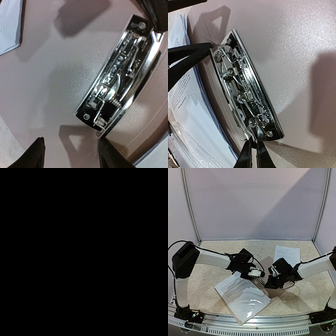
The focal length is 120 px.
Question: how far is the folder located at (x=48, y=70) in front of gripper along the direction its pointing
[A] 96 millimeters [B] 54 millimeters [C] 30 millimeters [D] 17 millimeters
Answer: [B]

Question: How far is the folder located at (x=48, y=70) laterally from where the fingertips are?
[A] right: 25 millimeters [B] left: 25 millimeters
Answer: [B]

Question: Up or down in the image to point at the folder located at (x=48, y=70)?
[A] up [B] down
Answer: [A]

